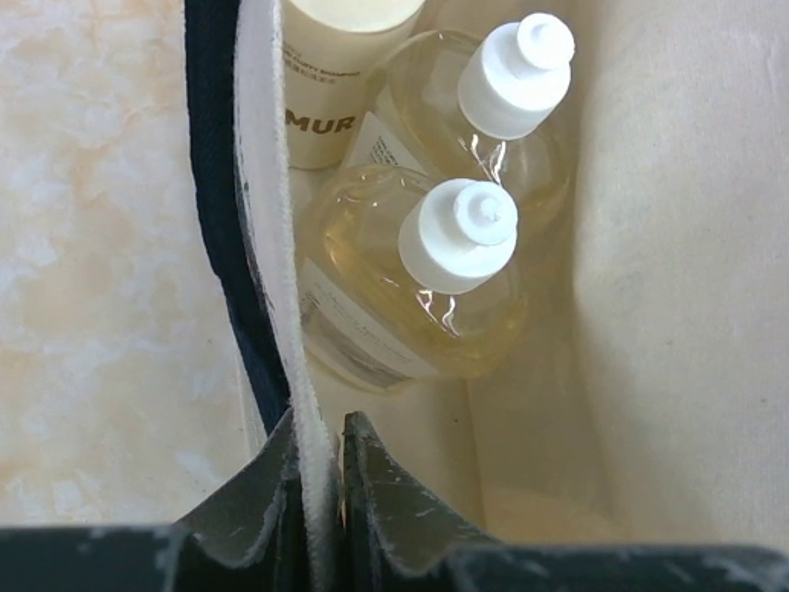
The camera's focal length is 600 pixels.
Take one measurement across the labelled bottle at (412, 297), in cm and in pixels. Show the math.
Real span ≈ 7.3 cm
Endpoints: (399, 168), (420, 377)
Span in the image = sqrt((420 - 399)^2 + (377 - 168)^2) = 210 px
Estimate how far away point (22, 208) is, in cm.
32.4
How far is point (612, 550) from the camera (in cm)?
3.5
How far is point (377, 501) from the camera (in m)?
0.095
